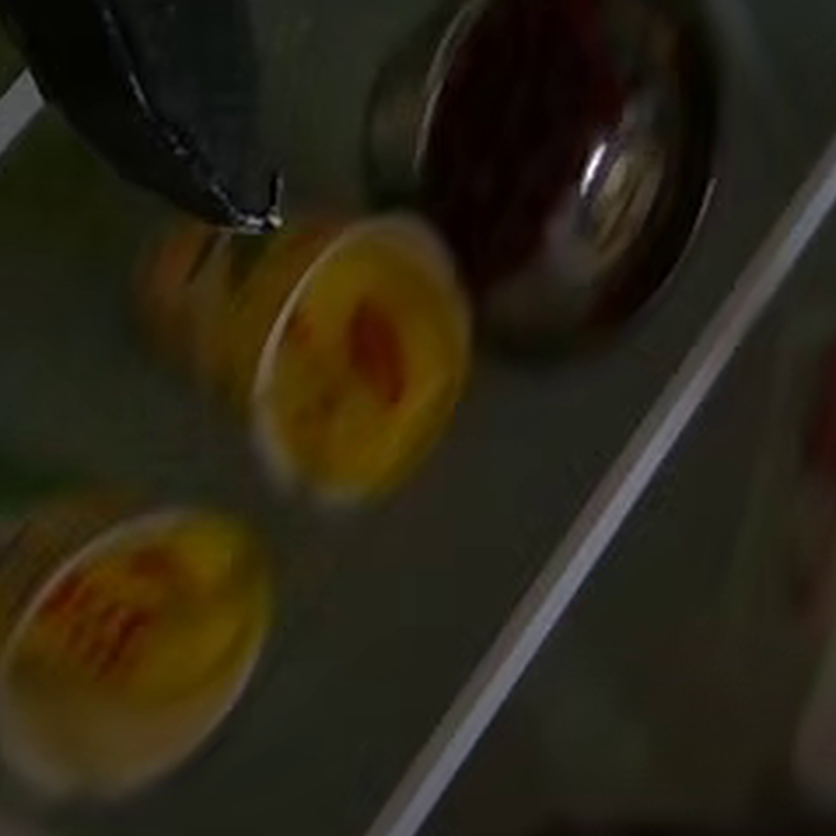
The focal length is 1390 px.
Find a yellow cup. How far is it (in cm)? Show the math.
Location: (103, 617)
Edge pixels: (30, 785), (107, 490)
Apparent size = √((107 - 30)² + (785 - 490)²) = 305 px
Physical size ≈ 9.4 cm
Depth = focal length × physical size / apparent size = 1390 × 9.4 / 305 = 42.8 cm
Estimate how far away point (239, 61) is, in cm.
10.0
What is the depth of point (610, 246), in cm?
59.3
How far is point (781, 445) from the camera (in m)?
0.418
